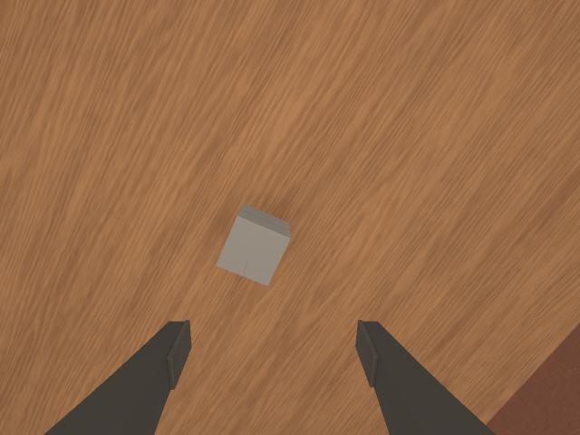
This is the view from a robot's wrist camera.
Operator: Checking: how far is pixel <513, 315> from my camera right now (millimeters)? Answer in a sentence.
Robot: It's roughly 225 mm from the lens.
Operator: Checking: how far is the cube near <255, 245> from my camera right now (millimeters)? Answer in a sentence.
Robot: It's roughly 169 mm from the lens.
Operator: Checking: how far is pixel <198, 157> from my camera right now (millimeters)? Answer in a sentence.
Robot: It's roughly 188 mm from the lens.
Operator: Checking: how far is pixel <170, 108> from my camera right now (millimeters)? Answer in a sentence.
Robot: It's roughly 180 mm from the lens.
